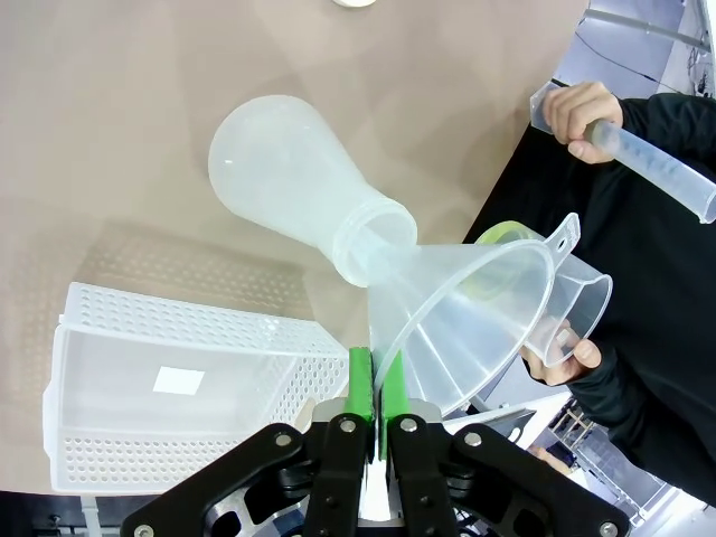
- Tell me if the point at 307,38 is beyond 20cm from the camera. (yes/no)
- yes
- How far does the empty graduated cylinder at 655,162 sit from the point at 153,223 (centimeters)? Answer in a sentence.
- A straight line from the point at 153,223 to the empty graduated cylinder at 655,162 would be 44.9cm long.
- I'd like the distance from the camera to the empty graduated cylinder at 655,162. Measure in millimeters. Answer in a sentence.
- The depth of the empty graduated cylinder at 655,162 is 302mm.
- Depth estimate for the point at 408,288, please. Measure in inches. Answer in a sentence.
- Seen from the camera, the point at 408,288 lies at a depth of 5.4in.
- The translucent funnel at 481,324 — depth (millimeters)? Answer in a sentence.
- The depth of the translucent funnel at 481,324 is 179mm.
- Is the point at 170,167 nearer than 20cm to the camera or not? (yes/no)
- no
